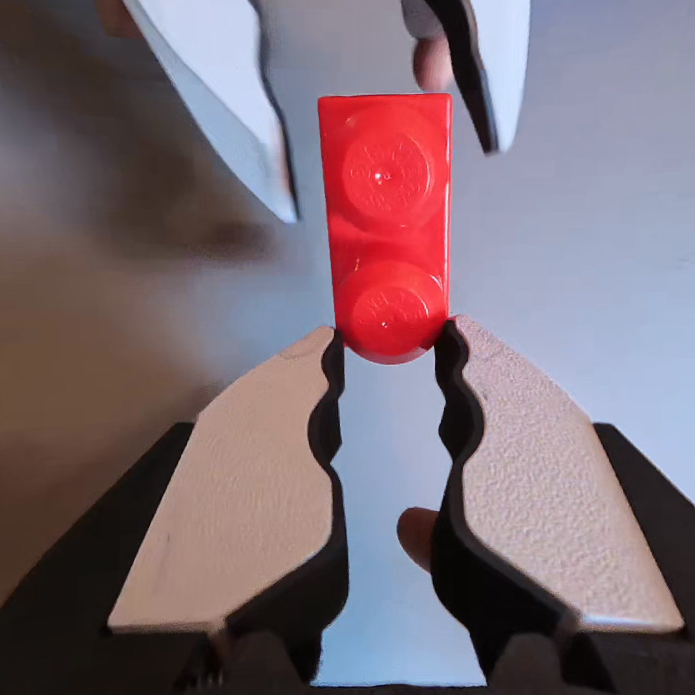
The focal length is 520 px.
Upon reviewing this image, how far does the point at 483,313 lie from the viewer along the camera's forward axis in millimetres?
208

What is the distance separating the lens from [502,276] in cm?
21.3

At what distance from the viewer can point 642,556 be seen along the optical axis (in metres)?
0.065

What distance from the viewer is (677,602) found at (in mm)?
59

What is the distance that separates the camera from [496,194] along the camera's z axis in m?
0.224

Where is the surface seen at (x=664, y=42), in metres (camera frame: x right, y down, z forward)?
(0.162, -0.154, 0.254)

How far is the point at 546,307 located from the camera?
210 millimetres

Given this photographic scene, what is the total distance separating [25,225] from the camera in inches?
8.15

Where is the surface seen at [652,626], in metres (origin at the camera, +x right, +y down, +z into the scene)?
(0.037, 0.033, 0.058)

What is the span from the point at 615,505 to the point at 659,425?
15.3cm

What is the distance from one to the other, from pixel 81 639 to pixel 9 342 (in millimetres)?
160

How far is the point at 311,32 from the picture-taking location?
0.240 metres

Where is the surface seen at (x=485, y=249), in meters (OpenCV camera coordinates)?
(0.060, -0.041, 0.216)

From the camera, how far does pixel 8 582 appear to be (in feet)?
0.567

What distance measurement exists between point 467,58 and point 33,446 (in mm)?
178
